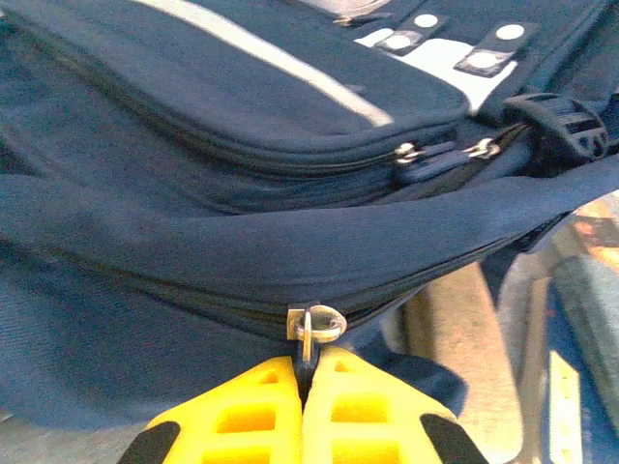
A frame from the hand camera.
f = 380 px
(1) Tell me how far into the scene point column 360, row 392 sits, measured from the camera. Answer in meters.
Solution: Looks like 0.071 m.
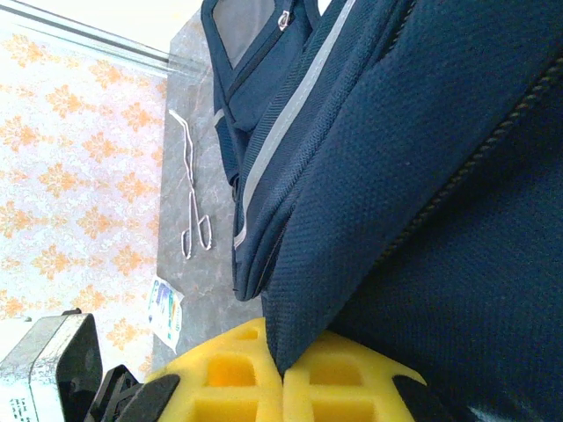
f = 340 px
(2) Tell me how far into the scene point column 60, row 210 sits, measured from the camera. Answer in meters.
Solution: Looks like 0.598 m.
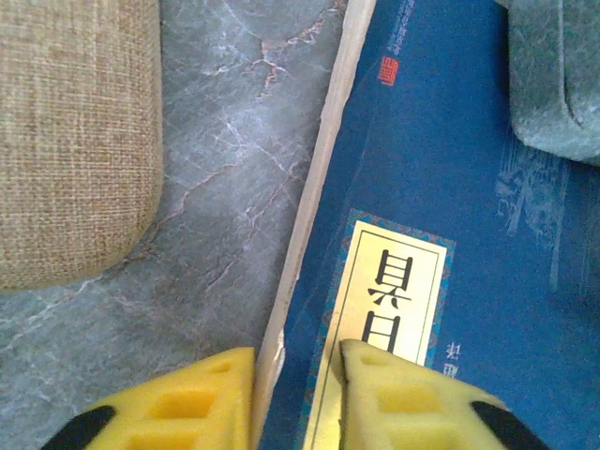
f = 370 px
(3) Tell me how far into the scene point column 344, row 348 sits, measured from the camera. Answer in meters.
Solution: Looks like 0.086 m.
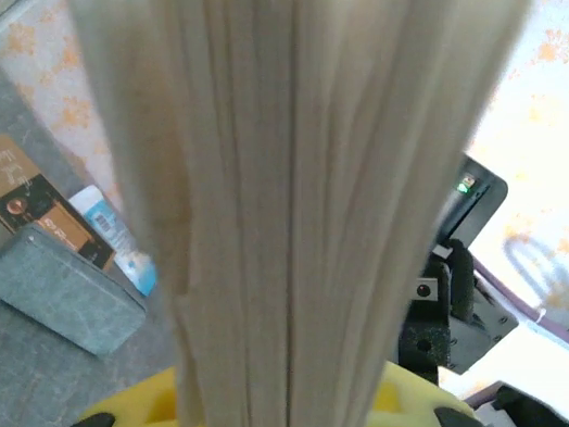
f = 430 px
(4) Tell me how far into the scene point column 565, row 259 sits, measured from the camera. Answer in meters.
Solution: Looks like 0.710 m.
